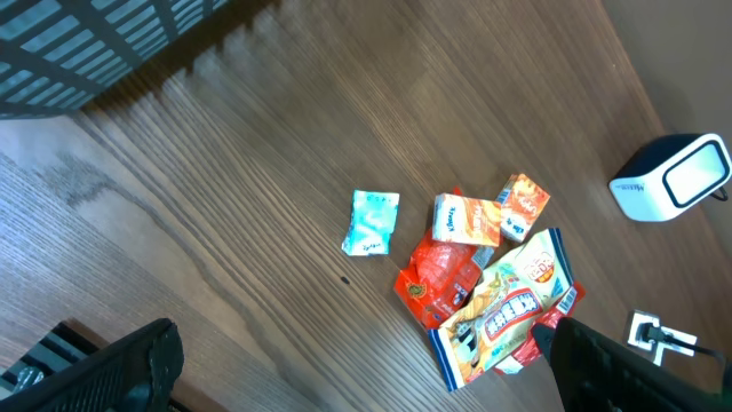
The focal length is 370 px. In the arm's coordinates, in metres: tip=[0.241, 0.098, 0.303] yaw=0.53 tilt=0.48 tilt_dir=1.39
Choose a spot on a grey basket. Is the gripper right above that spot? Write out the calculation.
Grey basket: at (74, 41)
Where the gripper would land: (268, 209)
Gap right in the picture ~ -0.115 m
Gap up in the picture ~ 0.113 m
Picture right, in the arm's axes = (cos(yaw), sin(yaw)) = (cos(0.53), sin(0.53)) = (0.863, 0.506)
Picture up, in the arm's axes = (-sin(yaw), cos(yaw)) = (-0.506, 0.863)
Move = gap right * picture right + gap up * picture up = -0.115 * (0.863, 0.506) + 0.113 * (-0.506, 0.863) = (-0.156, 0.039) m
Goal = tip + move = (0.241, 0.098) + (-0.156, 0.039) = (0.085, 0.137) m
Length of the move = sqrt((-0.156)**2 + 0.039**2) = 0.161 m
Lined up (within 0.02 m)? 0.161 >= 0.02, so no
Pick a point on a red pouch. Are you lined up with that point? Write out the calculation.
Red pouch: at (440, 275)
Where the gripper would land: (268, 209)
Gap right in the picture ~ 0.190 m
Gap up in the picture ~ -0.078 m
Picture right, in the arm's axes = (cos(yaw), sin(yaw)) = (cos(0.53), sin(0.53)) = (0.863, 0.506)
Picture up, in the arm's axes = (-sin(yaw), cos(yaw)) = (-0.506, 0.863)
Move = gap right * picture right + gap up * picture up = 0.190 * (0.863, 0.506) + (-0.078) * (-0.506, 0.863) = (0.203, 0.029) m
Goal = tip + move = (0.241, 0.098) + (0.203, 0.029) = (0.444, 0.127) m
Length of the move = sqrt(0.203**2 + 0.029**2) = 0.205 m
Lined up (within 0.02 m)? 0.205 >= 0.02, so no
